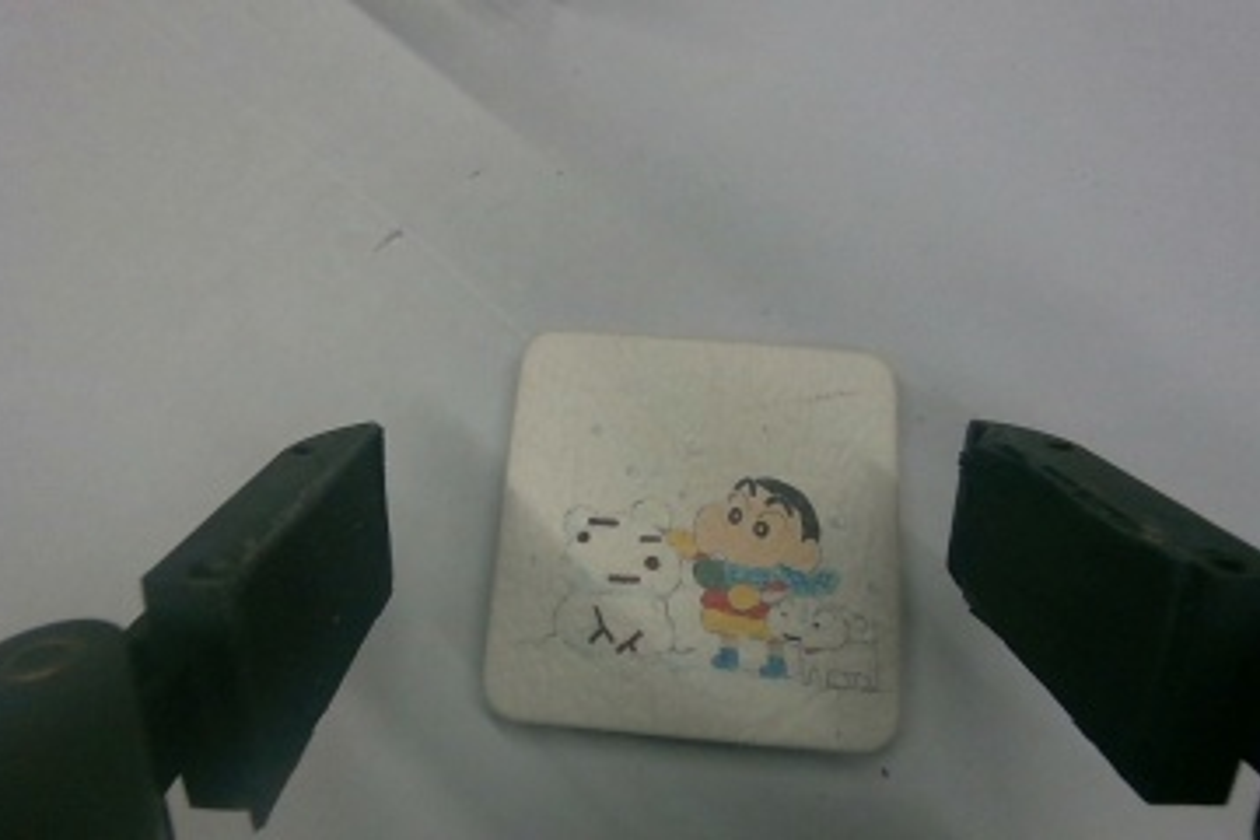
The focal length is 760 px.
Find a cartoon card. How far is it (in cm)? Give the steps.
Pixel: (694, 586)
Edge pixels: (687, 738), (719, 344)
Apparent size = √((719 - 687)² + (738 - 344)²) = 395 px
Physical size ≈ 5.9 cm
Distance = focal length × physical size / apparent size = 760 × 5.9 / 395 = 11.4 cm
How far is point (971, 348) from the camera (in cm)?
12.2
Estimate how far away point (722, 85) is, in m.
0.136
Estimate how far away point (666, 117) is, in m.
0.135
